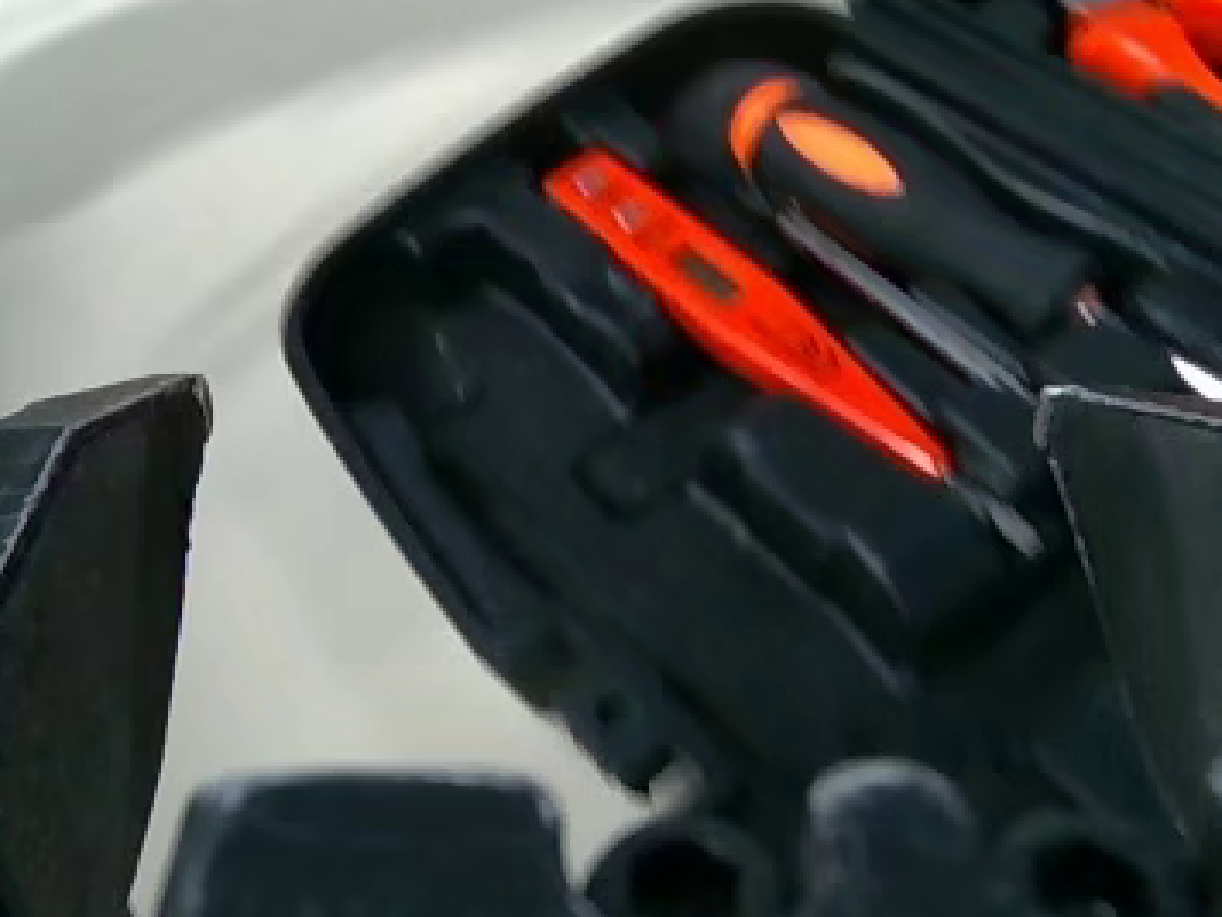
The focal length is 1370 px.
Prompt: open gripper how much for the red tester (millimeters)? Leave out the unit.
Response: 18

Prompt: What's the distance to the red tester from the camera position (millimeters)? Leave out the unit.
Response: 241

